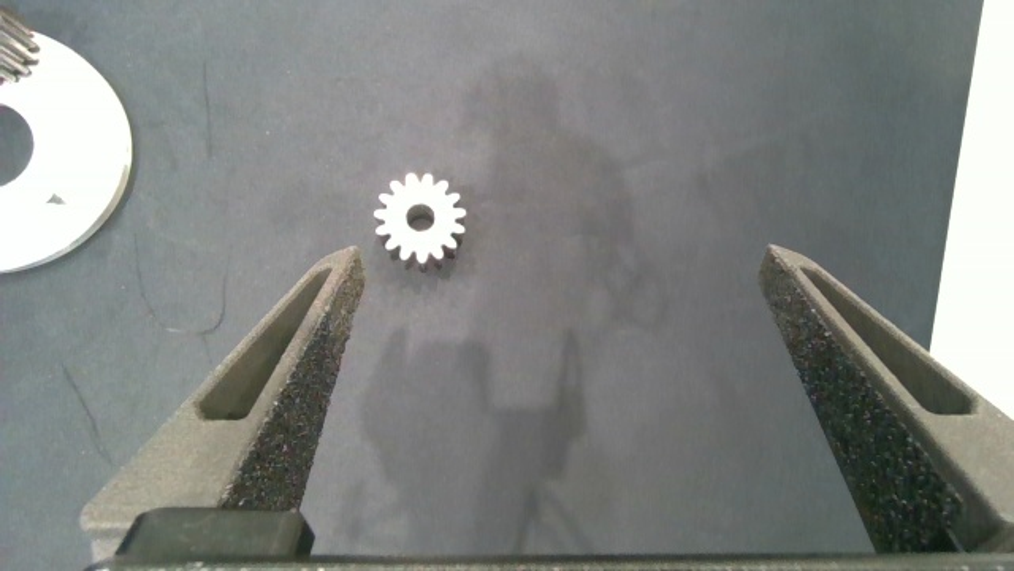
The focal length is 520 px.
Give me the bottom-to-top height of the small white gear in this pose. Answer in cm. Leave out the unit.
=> 3.3
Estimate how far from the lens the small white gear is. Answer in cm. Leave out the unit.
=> 31.0
